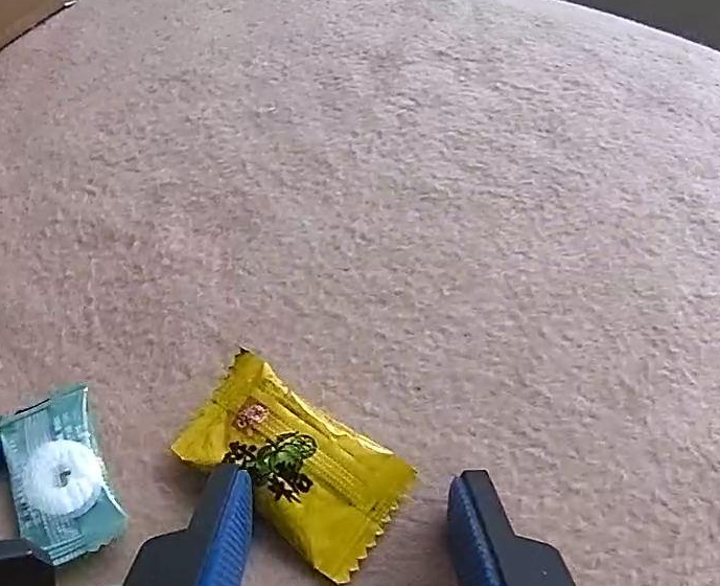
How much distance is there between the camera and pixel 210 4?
0.811 feet

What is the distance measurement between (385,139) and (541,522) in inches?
4.63

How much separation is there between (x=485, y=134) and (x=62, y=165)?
0.14 metres

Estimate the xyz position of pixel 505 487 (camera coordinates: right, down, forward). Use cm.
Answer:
(3.0, 3.9, 12.6)

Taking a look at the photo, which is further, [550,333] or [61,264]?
[61,264]

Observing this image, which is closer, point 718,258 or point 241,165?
point 718,258

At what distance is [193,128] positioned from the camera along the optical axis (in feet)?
0.65

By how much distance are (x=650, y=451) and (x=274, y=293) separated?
0.10 m

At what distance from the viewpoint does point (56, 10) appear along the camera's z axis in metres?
0.26

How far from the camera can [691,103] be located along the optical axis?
19.3cm

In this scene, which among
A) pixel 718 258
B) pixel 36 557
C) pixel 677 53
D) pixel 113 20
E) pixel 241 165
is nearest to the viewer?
pixel 36 557

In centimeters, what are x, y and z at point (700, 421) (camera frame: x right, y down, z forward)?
(7.8, 2.8, 13.0)

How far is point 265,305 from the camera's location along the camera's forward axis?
0.16m

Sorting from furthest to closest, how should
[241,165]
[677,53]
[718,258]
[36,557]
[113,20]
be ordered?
[113,20]
[677,53]
[241,165]
[718,258]
[36,557]

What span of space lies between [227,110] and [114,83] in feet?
0.18

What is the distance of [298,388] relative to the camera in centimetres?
14.2

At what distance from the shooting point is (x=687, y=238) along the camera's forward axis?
0.526 ft

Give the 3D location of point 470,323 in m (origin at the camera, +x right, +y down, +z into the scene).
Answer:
(0.026, 0.007, 0.149)

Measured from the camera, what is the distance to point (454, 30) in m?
0.22

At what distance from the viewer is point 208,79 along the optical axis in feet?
0.70

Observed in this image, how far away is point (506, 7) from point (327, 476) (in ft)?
0.64

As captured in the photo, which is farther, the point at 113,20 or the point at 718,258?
the point at 113,20

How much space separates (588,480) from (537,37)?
16.3cm
